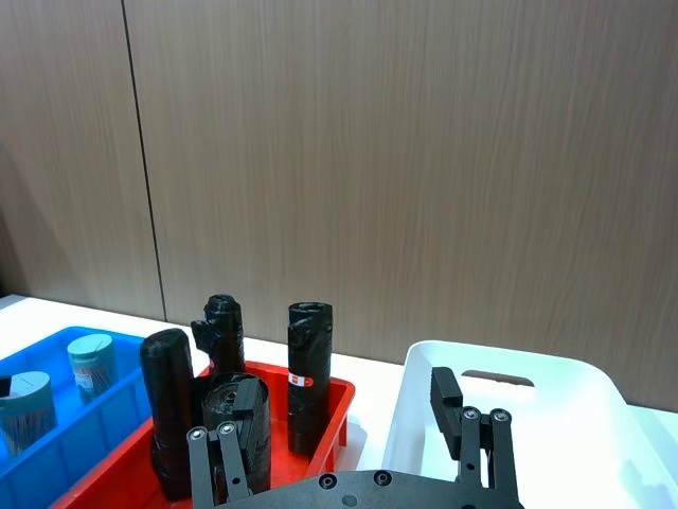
If I'm looking through this camera, how far away is the surface at column 457, row 313?
[A] 0.580 m
[B] 1.269 m
[A] 0.580 m
Out of the white box @ column 572, row 435 and the surface at column 461, row 105, which is closer in?
[A] the white box @ column 572, row 435
[B] the surface at column 461, row 105
[A] the white box @ column 572, row 435
which one closer to camera, the surface at column 494, row 220 or the surface at column 75, row 313?
[A] the surface at column 75, row 313
[B] the surface at column 494, row 220
[B] the surface at column 494, row 220
What's the camera depth reading for the surface at column 584, row 165?
[A] 0.248 m
[B] 0.478 m
[C] 0.923 m
[B] 0.478 m
Okay, the surface at column 435, row 117 versus the surface at column 46, row 264: which one's closer to the camera?
[A] the surface at column 435, row 117
[B] the surface at column 46, row 264
[A] the surface at column 435, row 117
